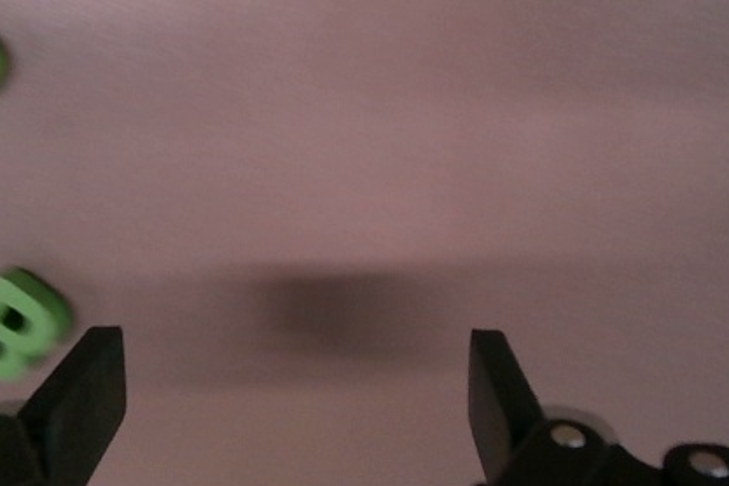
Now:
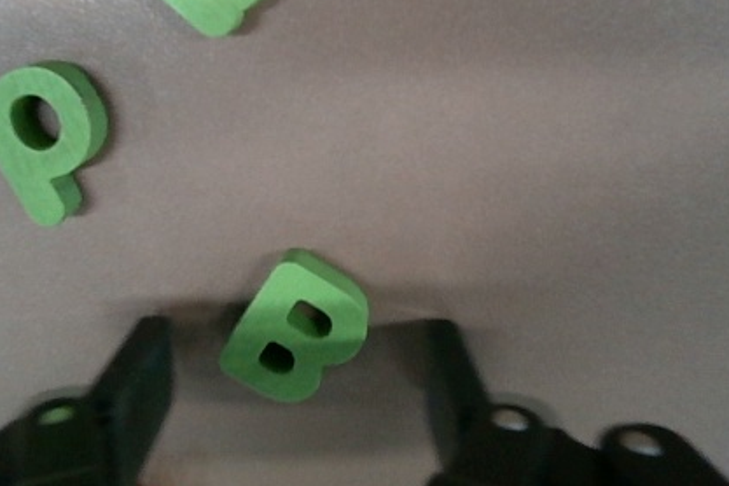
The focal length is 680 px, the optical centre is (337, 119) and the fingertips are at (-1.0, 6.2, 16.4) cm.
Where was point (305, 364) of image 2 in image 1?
[11, 352]
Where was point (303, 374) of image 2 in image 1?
[10, 359]
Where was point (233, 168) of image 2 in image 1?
out of view
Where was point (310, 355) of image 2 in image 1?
[15, 346]
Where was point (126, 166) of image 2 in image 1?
out of view
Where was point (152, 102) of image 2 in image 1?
out of view
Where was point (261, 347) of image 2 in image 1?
out of view
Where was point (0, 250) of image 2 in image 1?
out of view
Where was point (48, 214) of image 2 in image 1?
out of view
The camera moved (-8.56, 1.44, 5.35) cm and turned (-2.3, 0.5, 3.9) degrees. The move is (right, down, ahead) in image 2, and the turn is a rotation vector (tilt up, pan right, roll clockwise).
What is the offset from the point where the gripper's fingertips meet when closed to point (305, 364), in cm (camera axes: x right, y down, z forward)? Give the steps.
Match in image 1: (11, 352)
Lens distortion: small
With the camera's turn undone = (11, 352) rotated by (2.3, -0.5, -3.9) degrees = (24, 344)
Shift in x = 24 - 305 = -281 px
Pixels from centre = 24 - 337 = -313 px
Depth = (focal length * move right - pixels from centre * move ahead) / shift = (680 * (-8.56) - (-313) * 5.35) / (-281) = (-5820.8 - (-1674.55)) / (-281) = -4146.25 / (-281) = 14.8 cm
Right of the camera = (x - centre x) * depth / focal length = (305 - 337) * 14.8 / 680 = -0.7 cm
Down from the camera = (y - centre y) * depth / focal length = (364 - 119) * 14.8 / 680 = 5.3 cm
Offset = (right, down, depth) - fingertips = (-0.7, 5.3, 14.8) - (-1.0, 6.2, 16.4) = (0.3, -0.9, -1.6) cm
Between the fingers? yes
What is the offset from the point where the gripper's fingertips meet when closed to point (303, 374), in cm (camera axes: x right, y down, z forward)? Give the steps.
Match in image 1: (10, 359)
Lens distortion: small
With the camera's turn undone = (10, 359) rotated by (2.3, -0.5, -3.9) degrees = (23, 351)
Shift in x = 23 - 303 = -280 px
Pixels from centre = 23 - 337 = -314 px
Depth = (focal length * move right - pixels from centre * move ahead) / shift = (680 * (-8.56) - (-314) * 5.35) / (-280) = (-5820.8 - (-1679.9)) / (-280) = -4140.9 / (-280) = 14.8 cm
Right of the camera = (x - centre x) * depth / focal length = (303 - 337) * 14.8 / 680 = -0.7 cm
Down from the camera = (y - centre y) * depth / focal length = (374 - 119) * 14.8 / 680 = 5.5 cm
Offset = (right, down, depth) - fingertips = (-0.7, 5.5, 14.8) - (-1.0, 6.2, 16.4) = (0.3, -0.7, -1.6) cm
Between the fingers? yes
